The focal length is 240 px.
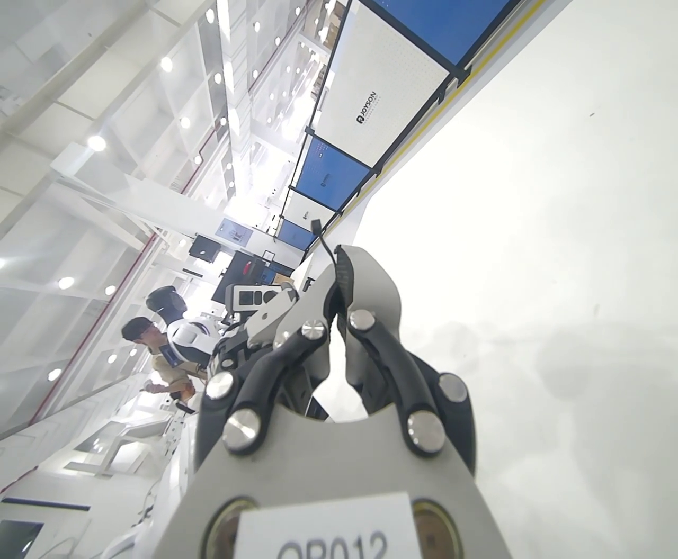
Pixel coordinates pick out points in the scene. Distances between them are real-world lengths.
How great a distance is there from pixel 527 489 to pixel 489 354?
84mm

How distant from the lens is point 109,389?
4.549 meters

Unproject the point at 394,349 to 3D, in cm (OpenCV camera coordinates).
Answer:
(1.4, 2.9, 8.0)

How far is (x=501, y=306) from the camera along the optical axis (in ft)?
0.692

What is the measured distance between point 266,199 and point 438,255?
5.835 m

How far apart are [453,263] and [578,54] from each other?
0.252 metres

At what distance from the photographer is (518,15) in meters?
1.563

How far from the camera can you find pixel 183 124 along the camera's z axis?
408.4cm

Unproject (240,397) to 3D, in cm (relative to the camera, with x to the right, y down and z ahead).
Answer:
(-3.2, 3.8, 6.7)

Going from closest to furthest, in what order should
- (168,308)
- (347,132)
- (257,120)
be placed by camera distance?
(168,308) < (347,132) < (257,120)

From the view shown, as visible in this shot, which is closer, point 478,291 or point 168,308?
point 478,291

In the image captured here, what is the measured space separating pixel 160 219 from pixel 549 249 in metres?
4.606

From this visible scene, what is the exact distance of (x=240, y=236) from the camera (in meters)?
4.033

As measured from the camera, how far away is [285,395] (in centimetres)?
7.5

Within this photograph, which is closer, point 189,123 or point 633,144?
point 633,144

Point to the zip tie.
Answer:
(319, 233)

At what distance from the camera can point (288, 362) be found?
7.8 cm

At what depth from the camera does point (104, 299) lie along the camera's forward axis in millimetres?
4282
